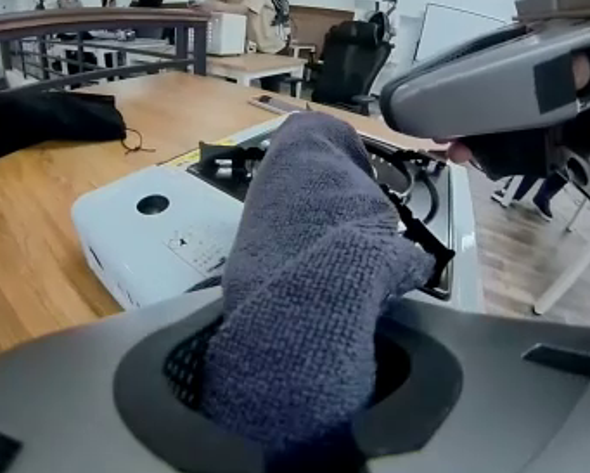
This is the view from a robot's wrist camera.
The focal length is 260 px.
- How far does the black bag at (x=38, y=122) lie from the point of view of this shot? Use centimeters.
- The distance from the camera to the black bag at (x=38, y=122) is 27.4 centimeters.
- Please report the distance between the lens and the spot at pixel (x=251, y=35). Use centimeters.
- Seen from the camera, the spot at pixel (x=251, y=35) lies at a depth of 147.1 centimeters.
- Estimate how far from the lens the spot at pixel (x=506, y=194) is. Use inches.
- The spot at pixel (x=506, y=194) is at a depth of 71.7 inches.
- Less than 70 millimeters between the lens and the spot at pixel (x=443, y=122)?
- No.
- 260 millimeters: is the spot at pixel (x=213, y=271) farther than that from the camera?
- No.
